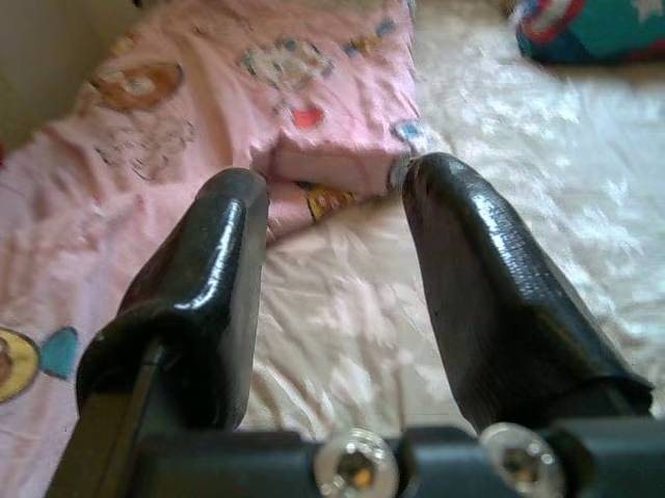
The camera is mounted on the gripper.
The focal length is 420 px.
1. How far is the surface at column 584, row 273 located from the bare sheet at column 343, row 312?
31.2 cm
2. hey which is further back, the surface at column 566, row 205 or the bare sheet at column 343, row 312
the surface at column 566, row 205
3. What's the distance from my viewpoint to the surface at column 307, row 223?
54.3 cm
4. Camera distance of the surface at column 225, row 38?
91.4 cm
